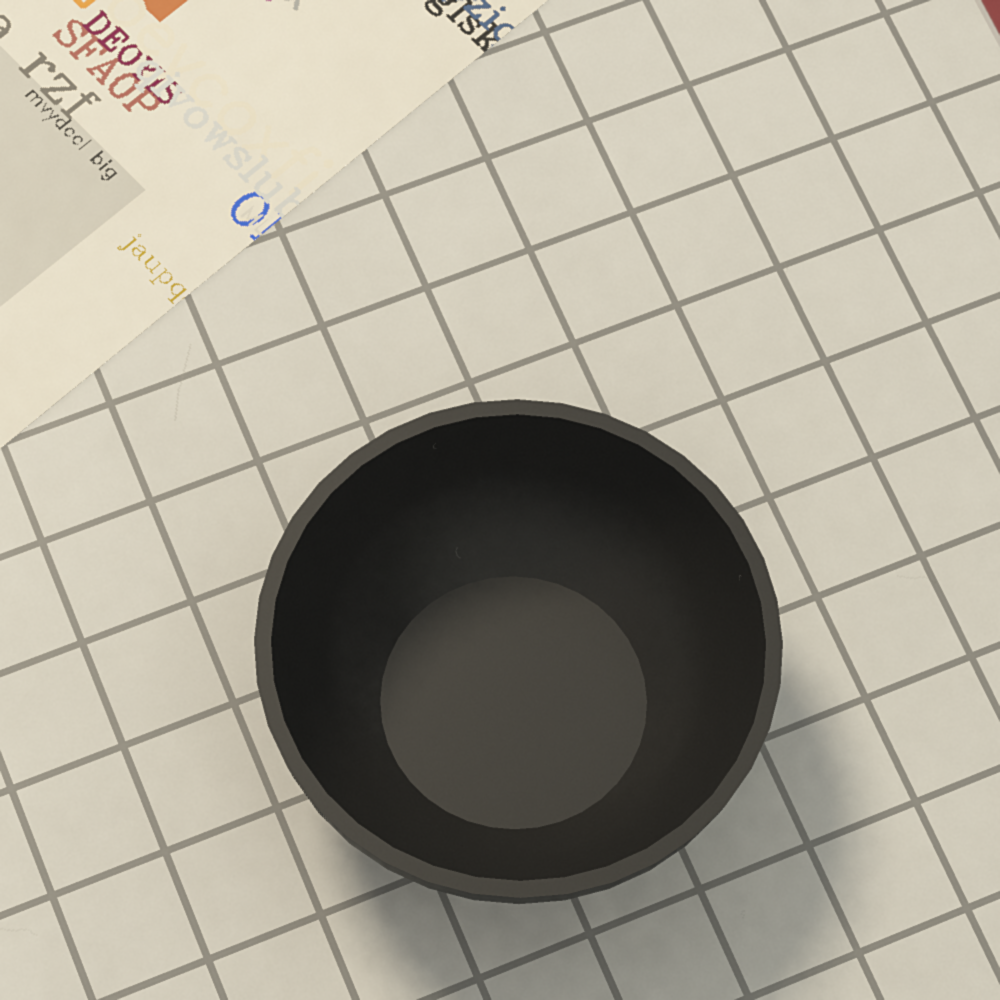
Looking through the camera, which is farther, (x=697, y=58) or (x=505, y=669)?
(x=697, y=58)

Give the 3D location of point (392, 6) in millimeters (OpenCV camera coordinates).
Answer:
(-22, -100, 713)

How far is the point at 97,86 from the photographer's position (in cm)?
70.5

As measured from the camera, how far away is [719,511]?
63.4 cm

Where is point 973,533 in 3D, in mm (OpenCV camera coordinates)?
(91, 6, 673)

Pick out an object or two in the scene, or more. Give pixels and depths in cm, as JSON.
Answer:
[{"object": "bowl", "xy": [518, 650], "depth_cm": 65.7}]

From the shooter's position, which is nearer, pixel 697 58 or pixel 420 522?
pixel 420 522

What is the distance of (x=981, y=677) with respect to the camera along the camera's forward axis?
0.662 metres

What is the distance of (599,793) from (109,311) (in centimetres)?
13.7

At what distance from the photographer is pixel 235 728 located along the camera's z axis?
0.655 meters

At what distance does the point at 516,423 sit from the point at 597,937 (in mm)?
95

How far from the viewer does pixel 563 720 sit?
65.2 centimetres

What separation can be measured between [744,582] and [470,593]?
5.6cm

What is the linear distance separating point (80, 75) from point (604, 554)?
148mm

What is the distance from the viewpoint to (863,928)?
0.643 m

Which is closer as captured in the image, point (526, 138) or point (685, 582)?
point (685, 582)

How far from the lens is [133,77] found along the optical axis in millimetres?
706

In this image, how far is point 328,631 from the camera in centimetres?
64.7
